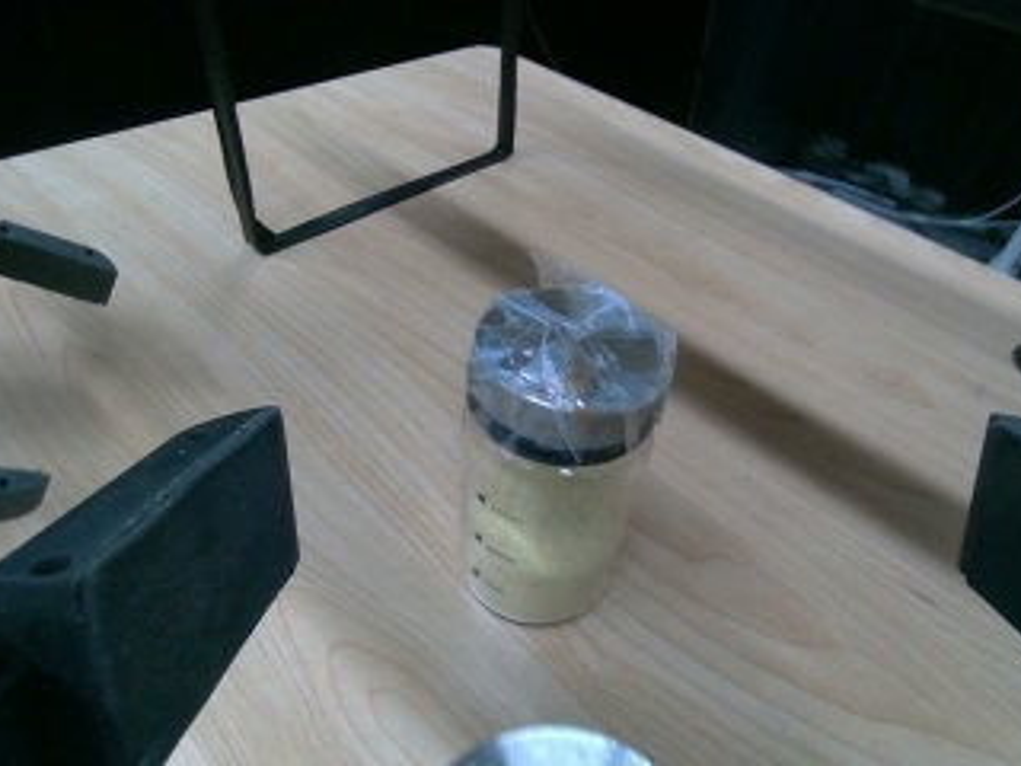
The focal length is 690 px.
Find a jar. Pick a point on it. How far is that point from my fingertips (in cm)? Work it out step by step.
Where the fingertips would meet: pixel (617, 436), depth ≈ 11.2 cm
Jar: pixel (572, 352), depth ≈ 18.4 cm
Forward = object depth − fingertip depth = 18.4 − 11.2 = 7.2 cm
Right of the fingertips ≈ -0.6 cm
Down from the fingertips ≈ -1.7 cm
Distance = √(forward² + right² + down²) = √(7.2² + (-0.6)² + (-1.7)²) = 7.4 cm
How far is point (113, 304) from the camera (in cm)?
34.0
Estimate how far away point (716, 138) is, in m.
1.616
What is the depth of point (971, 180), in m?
1.861
